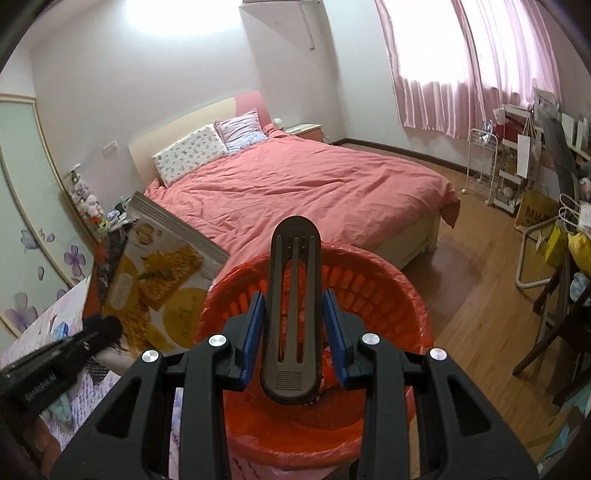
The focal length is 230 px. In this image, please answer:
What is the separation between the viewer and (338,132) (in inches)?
110.96

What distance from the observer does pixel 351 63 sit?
2072 millimetres

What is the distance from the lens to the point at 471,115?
1.26 m

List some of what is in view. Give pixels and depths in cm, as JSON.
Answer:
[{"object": "dark slotted plastic paddle", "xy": [294, 307], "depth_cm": 10.5}]

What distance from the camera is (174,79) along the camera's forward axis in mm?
1576

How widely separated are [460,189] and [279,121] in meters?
1.95

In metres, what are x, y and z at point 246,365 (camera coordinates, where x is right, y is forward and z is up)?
(-0.017, 0.067, -0.041)

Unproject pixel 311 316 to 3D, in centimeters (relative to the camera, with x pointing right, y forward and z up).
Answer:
(0.7, 10.1, -3.5)

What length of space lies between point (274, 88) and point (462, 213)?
225.7 cm

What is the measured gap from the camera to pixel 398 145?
2299 mm

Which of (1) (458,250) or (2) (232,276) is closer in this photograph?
(2) (232,276)

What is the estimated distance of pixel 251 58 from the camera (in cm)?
185.1

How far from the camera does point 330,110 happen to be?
2.61m

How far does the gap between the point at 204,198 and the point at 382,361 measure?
1383 millimetres

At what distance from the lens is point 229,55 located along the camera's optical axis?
1724mm

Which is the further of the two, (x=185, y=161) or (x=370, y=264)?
(x=185, y=161)

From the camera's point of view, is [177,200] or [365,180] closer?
[365,180]

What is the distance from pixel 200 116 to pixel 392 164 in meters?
1.84
